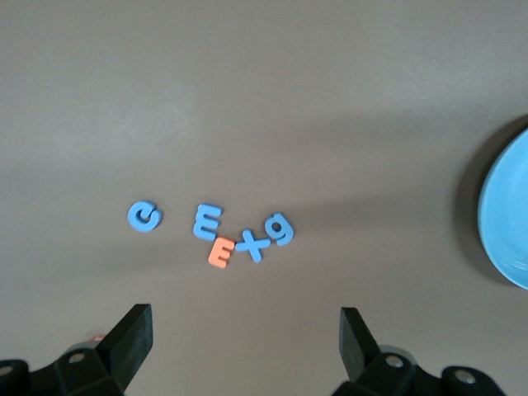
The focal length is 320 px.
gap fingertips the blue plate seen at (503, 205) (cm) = 31.4
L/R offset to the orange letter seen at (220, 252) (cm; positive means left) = 3.9
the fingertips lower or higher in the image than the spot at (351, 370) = higher
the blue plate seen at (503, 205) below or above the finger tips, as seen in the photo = above
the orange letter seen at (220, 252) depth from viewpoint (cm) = 34.3
